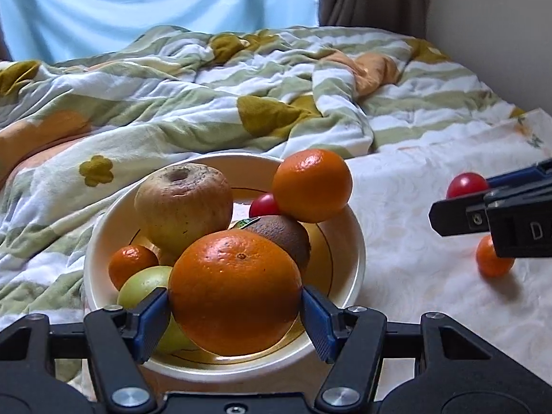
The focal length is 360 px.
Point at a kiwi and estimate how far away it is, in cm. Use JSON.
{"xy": [284, 232], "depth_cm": 22.8}
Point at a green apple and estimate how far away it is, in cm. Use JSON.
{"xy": [138, 285], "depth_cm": 19.6}
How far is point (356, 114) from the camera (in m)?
0.634
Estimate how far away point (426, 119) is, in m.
0.715
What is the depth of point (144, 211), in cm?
23.6
